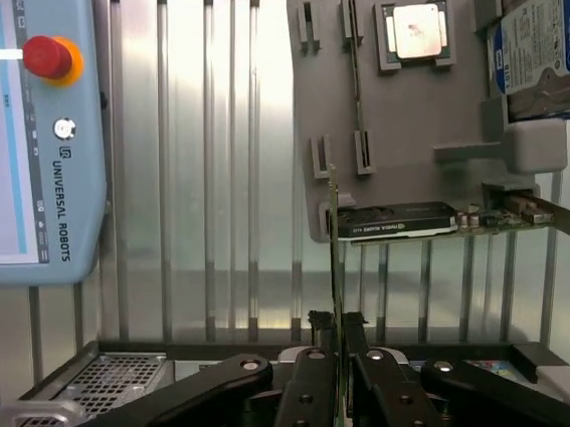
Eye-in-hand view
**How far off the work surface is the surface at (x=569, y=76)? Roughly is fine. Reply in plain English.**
It's 0.12 m up.

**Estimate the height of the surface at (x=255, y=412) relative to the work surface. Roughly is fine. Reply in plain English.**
It's 0.27 m up.

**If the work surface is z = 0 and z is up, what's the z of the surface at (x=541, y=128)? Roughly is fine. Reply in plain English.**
It's 0.15 m up.

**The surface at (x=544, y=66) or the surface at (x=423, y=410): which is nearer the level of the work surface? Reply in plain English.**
It's the surface at (x=544, y=66).

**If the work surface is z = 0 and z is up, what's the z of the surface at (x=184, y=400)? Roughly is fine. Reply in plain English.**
Its height is 0.28 m.

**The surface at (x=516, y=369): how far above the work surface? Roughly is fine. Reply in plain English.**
Its height is 0.04 m.

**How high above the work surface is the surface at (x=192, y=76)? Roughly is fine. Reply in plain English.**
Its height is 0.00 m.

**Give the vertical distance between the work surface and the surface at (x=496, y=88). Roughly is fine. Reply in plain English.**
Its height is 0.03 m.

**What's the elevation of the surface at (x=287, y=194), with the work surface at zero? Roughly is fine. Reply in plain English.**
Its height is 0.00 m.

